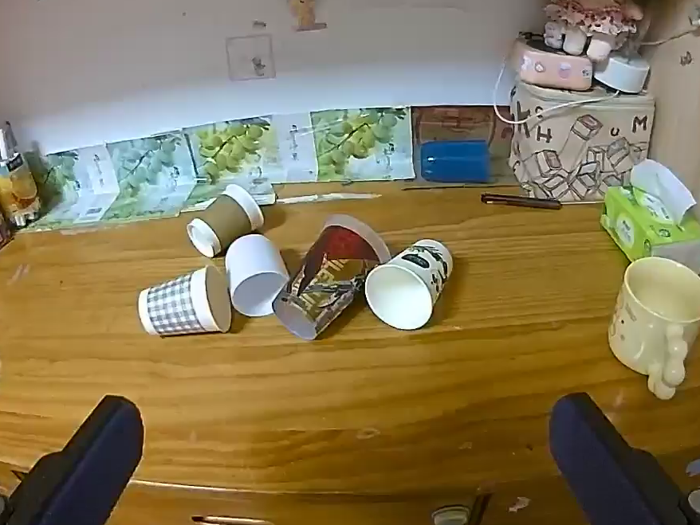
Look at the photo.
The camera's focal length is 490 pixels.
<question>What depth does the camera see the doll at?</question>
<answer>526mm</answer>
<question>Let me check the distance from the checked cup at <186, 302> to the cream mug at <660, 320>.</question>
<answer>448mm</answer>
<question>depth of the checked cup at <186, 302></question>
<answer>477mm</answer>
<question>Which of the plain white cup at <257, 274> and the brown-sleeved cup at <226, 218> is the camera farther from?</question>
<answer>the brown-sleeved cup</answer>
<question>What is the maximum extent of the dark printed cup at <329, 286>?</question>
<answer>133mm</answer>
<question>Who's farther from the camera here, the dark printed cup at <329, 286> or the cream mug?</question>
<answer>the dark printed cup</answer>
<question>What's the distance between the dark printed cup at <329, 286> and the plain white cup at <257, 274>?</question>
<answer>82mm</answer>
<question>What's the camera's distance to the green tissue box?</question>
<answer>495mm</answer>
